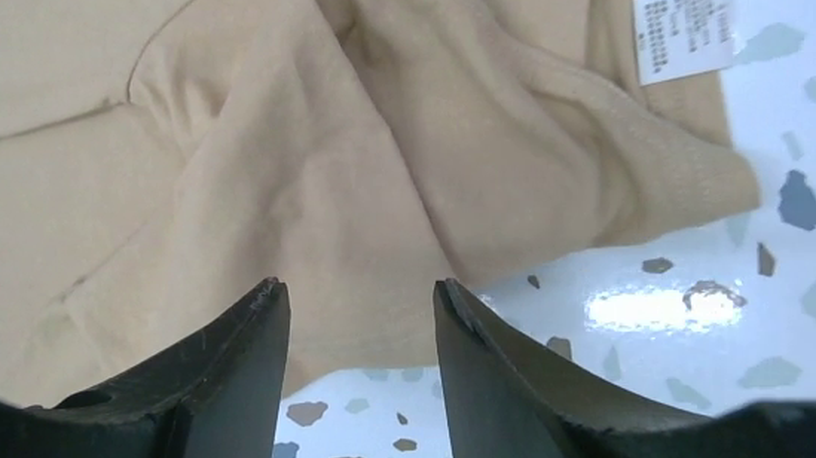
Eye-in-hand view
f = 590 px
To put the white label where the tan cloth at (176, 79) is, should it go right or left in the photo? left
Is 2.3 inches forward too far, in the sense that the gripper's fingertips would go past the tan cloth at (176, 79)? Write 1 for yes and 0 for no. 0
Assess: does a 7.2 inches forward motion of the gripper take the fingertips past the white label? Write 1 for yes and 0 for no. 1
